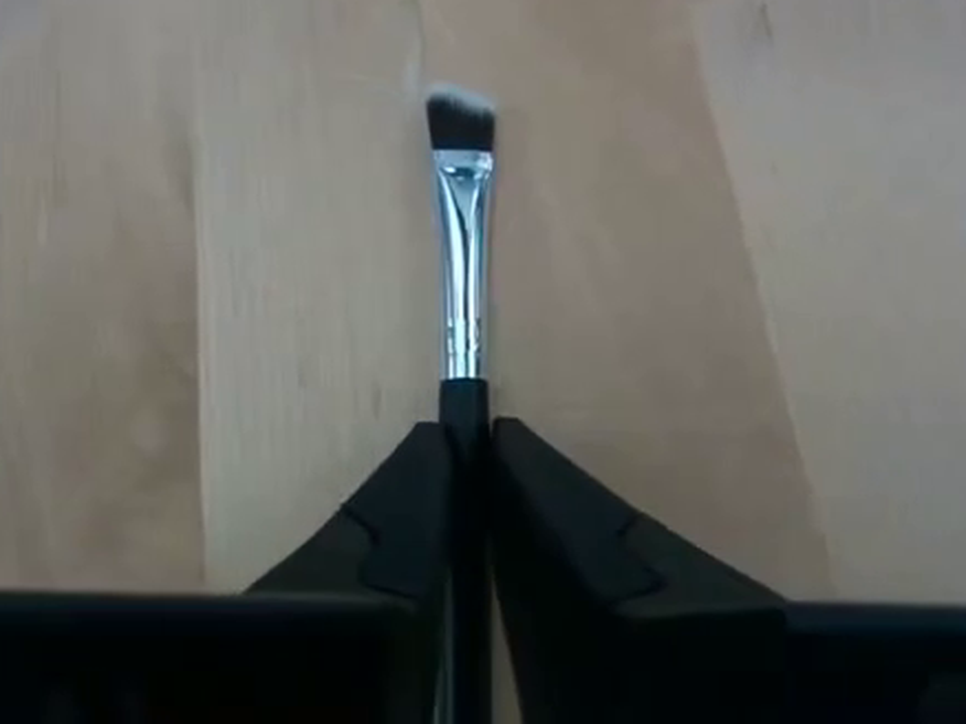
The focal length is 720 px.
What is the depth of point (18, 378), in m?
0.135
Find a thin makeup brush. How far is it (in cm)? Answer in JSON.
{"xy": [455, 109], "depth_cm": 13.2}
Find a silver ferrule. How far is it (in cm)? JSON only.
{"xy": [462, 164], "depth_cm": 12.7}
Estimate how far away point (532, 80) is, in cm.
13.4
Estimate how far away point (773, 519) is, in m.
0.108
